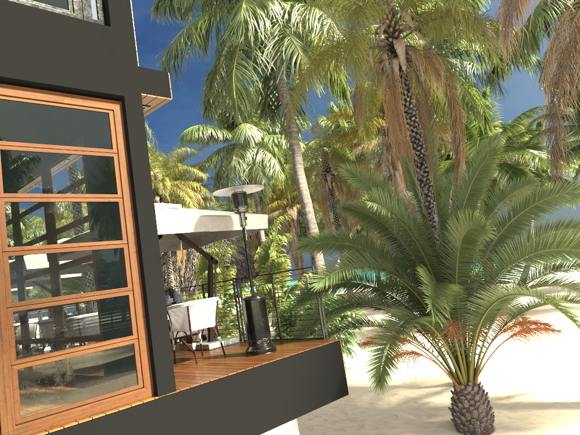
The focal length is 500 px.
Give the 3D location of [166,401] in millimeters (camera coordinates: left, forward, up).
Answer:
(1161, 4711, -1814)

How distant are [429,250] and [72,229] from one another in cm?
557

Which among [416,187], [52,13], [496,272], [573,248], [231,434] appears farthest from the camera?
[416,187]

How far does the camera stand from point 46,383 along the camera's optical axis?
4097mm

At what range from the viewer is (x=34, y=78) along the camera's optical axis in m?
4.44

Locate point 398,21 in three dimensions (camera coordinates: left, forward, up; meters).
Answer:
(-2.33, 10.81, 4.00)

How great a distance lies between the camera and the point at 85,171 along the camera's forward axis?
4693mm

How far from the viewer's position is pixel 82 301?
14.5 feet

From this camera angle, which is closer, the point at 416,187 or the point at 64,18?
the point at 64,18

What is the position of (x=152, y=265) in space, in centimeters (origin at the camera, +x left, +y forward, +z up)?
(134, 488, -56)

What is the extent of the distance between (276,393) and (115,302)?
7.06 feet

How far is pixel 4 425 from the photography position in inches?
150

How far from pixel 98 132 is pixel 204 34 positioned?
1158 cm

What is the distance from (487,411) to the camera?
7639 mm

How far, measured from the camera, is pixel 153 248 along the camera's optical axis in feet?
16.1

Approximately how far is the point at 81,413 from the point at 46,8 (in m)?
3.68

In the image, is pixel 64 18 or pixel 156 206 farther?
pixel 156 206

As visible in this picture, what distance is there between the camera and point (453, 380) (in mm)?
7766

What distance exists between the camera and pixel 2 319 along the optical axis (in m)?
3.95

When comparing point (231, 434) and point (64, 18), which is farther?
point (231, 434)

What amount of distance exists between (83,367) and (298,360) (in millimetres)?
2552

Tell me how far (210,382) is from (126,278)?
53.8 inches

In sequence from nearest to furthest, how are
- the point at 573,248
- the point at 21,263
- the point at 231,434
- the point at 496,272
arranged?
the point at 21,263 < the point at 231,434 < the point at 573,248 < the point at 496,272
